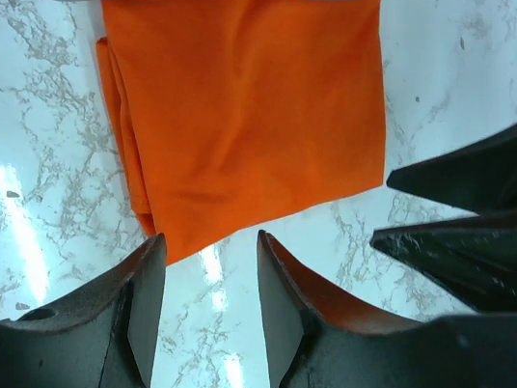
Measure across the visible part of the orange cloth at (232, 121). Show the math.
Actual size ≈ 23.5 cm
Opposite edges: (114, 134), (383, 105)
Size in pixels = sqrt((383 - 114)^2 + (134 - 105)^2) = 271 px
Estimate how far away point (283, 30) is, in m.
0.293
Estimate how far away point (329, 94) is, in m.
0.317
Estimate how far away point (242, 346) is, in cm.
37.3
